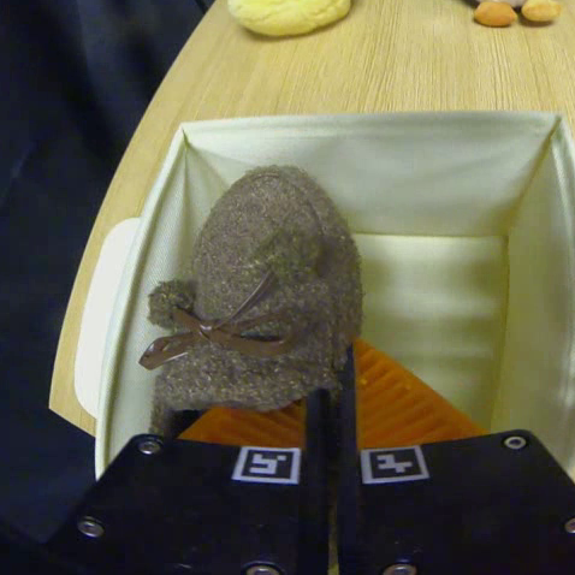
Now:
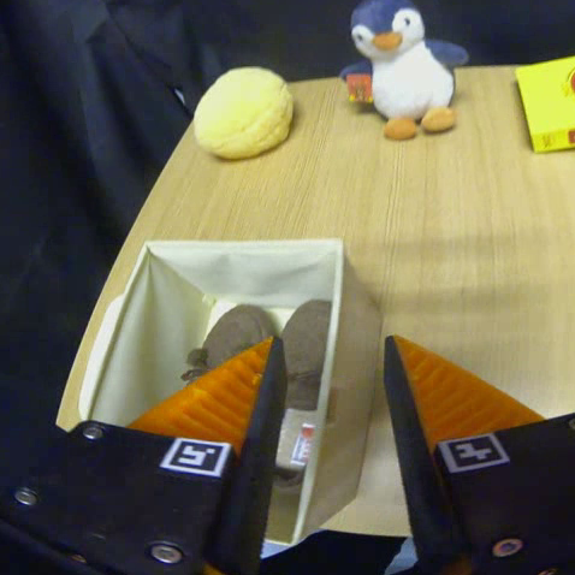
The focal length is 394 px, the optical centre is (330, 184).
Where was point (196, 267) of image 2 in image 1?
[266, 161]
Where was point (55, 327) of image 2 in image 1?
[39, 265]
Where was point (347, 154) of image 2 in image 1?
[429, 36]
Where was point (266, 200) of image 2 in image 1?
[328, 87]
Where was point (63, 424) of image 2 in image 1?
[58, 391]
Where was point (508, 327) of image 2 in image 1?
out of view
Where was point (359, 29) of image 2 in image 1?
out of view
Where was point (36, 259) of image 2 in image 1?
[15, 182]
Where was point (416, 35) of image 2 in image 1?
out of view
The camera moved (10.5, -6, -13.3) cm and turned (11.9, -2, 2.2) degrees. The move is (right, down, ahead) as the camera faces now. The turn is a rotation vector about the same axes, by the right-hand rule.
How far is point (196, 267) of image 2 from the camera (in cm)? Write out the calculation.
Same point in image 1: (266, 161)
Lens distortion: too large to triangulate
Depth ≈ 36.6 cm
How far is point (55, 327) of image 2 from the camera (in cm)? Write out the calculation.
Same point in image 1: (39, 265)
Lens distortion: too large to triangulate
Depth ≈ 74.5 cm
